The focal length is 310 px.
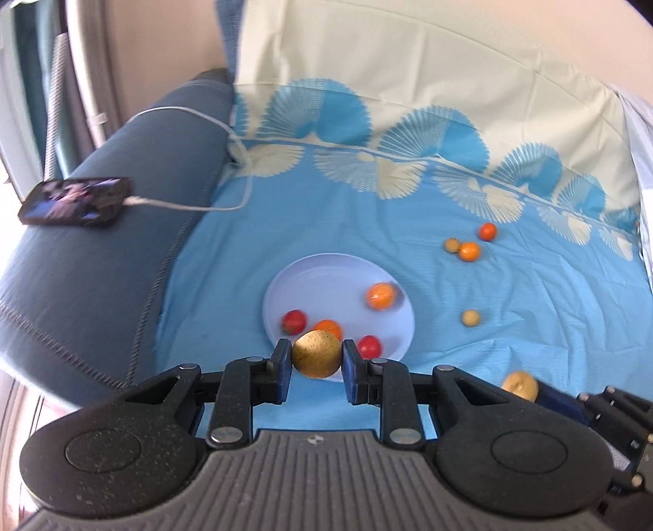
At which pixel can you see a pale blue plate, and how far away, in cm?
[318,282], 42.1 cm

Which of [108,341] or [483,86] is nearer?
[108,341]

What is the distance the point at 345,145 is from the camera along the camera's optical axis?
64.4cm

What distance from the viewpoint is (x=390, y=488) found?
4.5cm

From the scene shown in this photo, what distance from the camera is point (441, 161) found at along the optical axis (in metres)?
0.611

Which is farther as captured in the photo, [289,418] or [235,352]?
[235,352]

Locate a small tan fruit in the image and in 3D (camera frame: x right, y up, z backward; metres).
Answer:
(451, 244), at (0.233, 0.050, -0.493)

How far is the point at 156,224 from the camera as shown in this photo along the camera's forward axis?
0.337 metres

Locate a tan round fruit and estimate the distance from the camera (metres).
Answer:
(315, 356), 0.130 metres

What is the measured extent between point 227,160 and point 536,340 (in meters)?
0.683

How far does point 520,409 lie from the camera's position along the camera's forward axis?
61 mm

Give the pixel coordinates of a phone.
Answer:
[76, 201]

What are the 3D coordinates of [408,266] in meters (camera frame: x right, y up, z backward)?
(0.144, 0.010, -0.469)

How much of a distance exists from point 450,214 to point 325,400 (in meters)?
0.446

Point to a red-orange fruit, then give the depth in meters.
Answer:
[487, 231], 0.515 meters

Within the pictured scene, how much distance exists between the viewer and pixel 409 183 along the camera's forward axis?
2.011 ft

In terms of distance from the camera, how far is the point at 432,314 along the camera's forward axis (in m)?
0.413

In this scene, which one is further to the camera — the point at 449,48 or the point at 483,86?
the point at 483,86

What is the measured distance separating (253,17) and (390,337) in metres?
0.669

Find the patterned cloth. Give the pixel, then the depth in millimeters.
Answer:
[510, 298], 446 millimeters

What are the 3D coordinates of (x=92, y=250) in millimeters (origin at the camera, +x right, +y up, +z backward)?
(-230, 23, -246)

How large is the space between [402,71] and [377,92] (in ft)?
0.252

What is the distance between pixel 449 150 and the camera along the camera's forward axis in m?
0.615
